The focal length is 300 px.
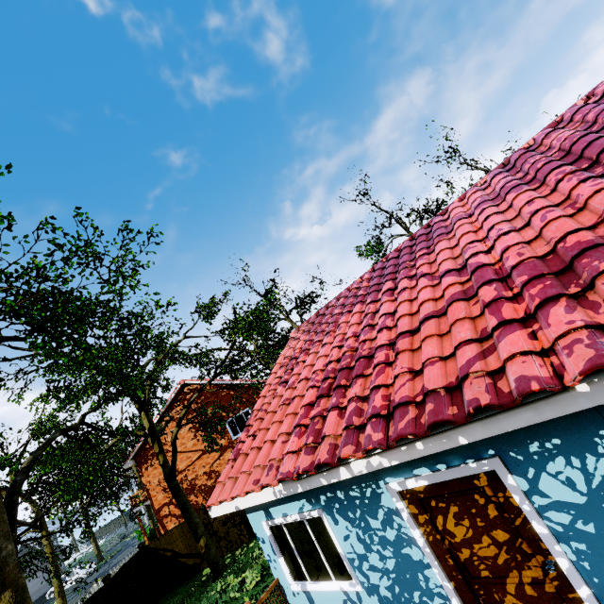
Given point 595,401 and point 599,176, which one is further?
point 599,176

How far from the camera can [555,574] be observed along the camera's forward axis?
11.3ft

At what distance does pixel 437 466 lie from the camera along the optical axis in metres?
4.12

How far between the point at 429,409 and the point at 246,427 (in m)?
5.90

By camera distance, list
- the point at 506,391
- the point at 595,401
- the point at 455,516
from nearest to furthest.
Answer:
the point at 595,401, the point at 506,391, the point at 455,516

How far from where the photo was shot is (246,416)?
22000 millimetres

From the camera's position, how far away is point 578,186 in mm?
4238

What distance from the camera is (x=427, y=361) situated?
4199 mm

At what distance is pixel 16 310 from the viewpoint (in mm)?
8891

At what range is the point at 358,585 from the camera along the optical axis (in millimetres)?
5223

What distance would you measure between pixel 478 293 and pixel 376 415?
2.32 m

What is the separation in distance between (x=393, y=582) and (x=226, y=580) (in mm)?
10546

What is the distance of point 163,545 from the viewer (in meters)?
15.0

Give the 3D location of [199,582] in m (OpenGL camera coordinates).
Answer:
(-4.56, -12.51, -13.45)

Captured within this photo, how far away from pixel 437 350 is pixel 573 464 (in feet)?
5.79

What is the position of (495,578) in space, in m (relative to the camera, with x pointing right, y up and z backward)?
(2.49, -3.56, -3.88)

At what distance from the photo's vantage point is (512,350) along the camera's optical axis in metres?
3.19

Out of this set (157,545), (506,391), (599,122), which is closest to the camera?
(506,391)

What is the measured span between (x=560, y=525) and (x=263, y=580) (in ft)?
38.5

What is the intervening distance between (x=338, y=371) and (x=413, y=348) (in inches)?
73.3

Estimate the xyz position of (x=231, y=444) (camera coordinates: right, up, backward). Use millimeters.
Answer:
(-4965, -10031, -21328)

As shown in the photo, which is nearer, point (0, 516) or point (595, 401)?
point (595, 401)

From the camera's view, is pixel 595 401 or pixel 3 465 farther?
pixel 3 465
